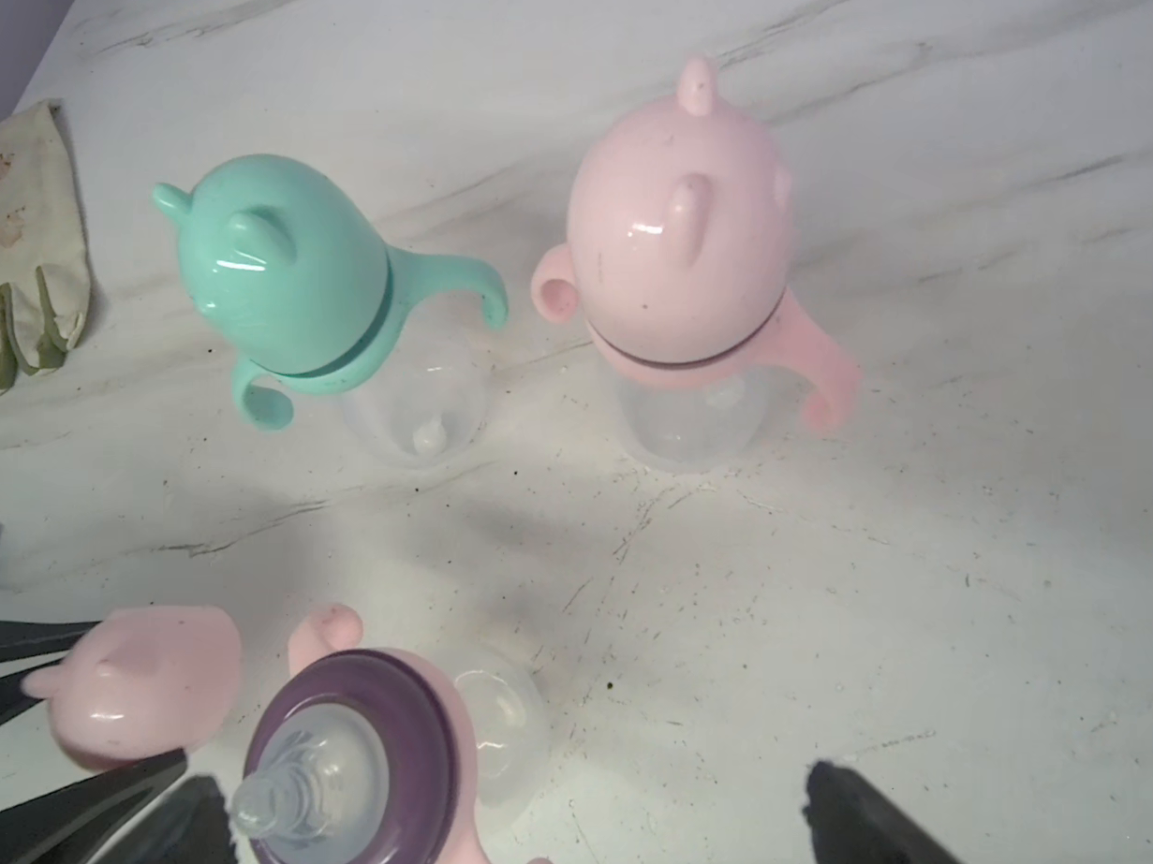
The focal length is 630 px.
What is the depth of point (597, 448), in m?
0.34
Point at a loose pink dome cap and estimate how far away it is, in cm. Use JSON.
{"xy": [150, 679], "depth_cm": 25.4}
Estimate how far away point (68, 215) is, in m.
0.50
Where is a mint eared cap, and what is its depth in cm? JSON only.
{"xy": [286, 276], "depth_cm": 20.6}
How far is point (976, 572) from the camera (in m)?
0.28
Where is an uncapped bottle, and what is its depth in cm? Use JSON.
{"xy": [365, 777], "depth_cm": 17.4}
